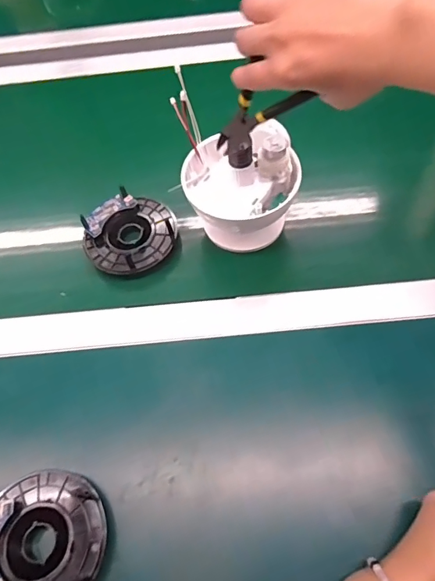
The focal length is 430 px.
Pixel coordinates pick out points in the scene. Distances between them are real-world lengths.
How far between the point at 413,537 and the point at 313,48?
1.075 ft

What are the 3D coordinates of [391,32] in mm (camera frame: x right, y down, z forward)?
(95, -141, 232)

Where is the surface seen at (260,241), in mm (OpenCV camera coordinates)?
(48, -53, 469)

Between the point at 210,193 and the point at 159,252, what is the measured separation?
8.8 centimetres

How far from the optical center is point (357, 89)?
0.898 feet

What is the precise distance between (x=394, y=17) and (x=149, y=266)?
0.311 meters

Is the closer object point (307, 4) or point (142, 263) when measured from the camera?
point (307, 4)

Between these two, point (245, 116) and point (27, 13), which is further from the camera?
point (27, 13)

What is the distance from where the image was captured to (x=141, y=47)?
750mm

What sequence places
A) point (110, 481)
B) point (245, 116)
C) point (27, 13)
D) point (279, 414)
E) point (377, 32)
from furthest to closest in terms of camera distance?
point (27, 13)
point (110, 481)
point (279, 414)
point (245, 116)
point (377, 32)

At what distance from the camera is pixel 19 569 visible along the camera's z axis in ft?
1.071

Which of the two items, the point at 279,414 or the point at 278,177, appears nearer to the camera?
the point at 278,177

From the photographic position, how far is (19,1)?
1054 millimetres

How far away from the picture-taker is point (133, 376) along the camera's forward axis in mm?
840

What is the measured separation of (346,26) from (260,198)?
192 millimetres

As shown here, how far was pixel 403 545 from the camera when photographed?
11.67 inches

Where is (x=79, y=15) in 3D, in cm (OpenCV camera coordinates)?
(-29.5, -58.7, 92.2)

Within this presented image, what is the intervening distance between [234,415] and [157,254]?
17.36 inches

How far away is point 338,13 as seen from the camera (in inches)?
9.57

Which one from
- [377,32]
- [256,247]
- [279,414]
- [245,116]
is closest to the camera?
[377,32]

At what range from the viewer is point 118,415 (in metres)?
0.837

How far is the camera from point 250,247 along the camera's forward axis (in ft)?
1.553

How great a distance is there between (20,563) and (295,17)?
0.425 metres
